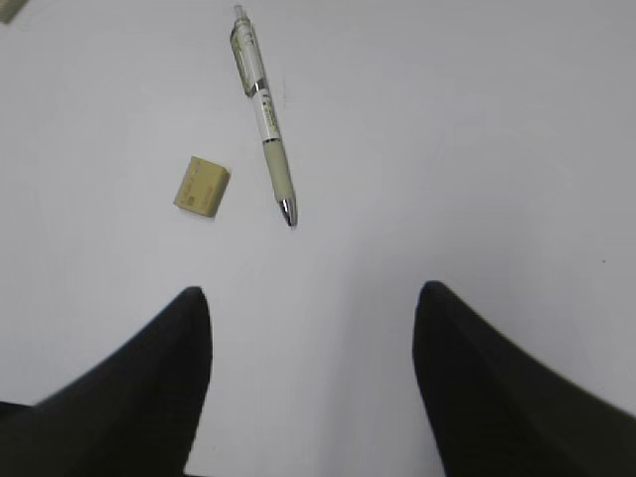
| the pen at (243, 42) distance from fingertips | 23.7 cm |
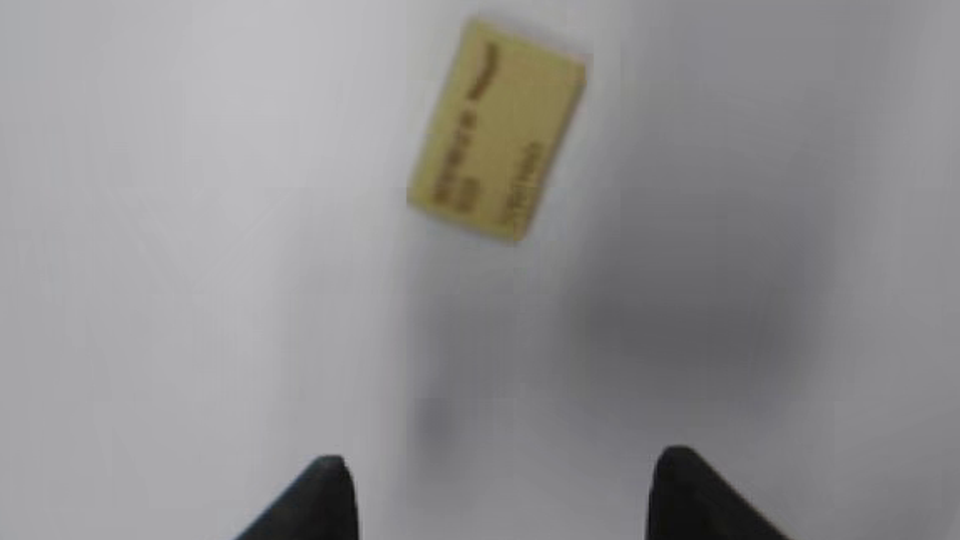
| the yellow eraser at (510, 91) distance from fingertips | 6.7 cm |
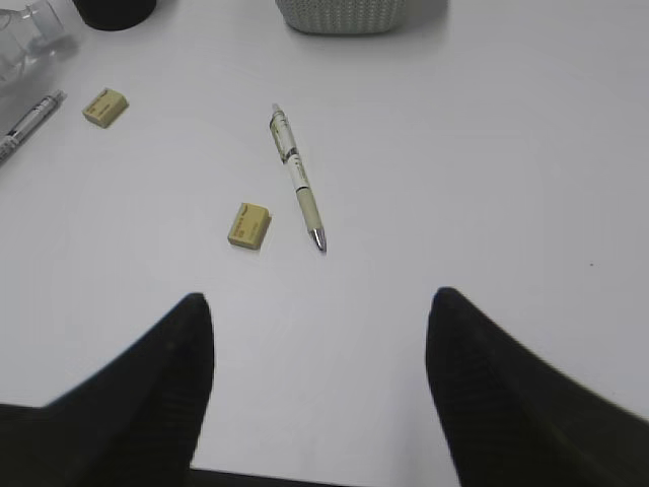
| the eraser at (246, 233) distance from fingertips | 25.4 cm |
